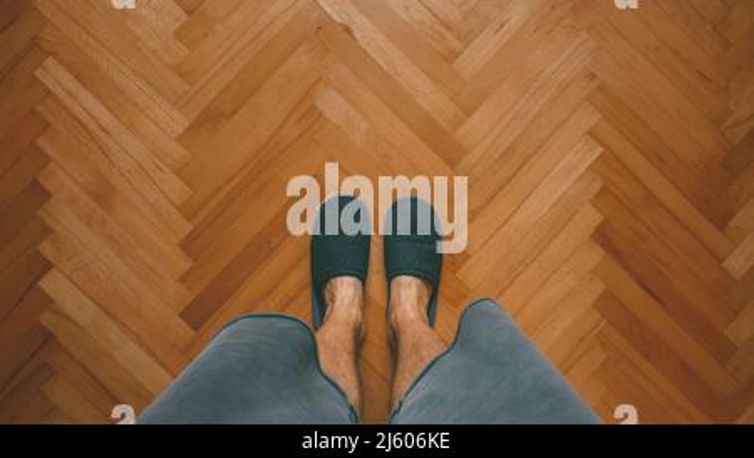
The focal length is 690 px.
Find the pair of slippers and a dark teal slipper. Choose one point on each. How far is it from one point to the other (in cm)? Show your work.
Pair of slippers: pixel (356, 240), depth ≈ 128.2 cm
Dark teal slipper: pixel (337, 247), depth ≈ 125.9 cm
Offset in the image plane ≈ 3.5 cm
Depth offset = 128.2 - 125.9 = 2.3 cm
Distance = sqrt(offset in the image plane^2 + depth offset^2) = sqrt(3.5^2 + 2.3^2) = 4.2 cm
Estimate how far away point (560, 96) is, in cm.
131.6
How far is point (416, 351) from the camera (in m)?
1.158
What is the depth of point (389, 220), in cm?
129.1
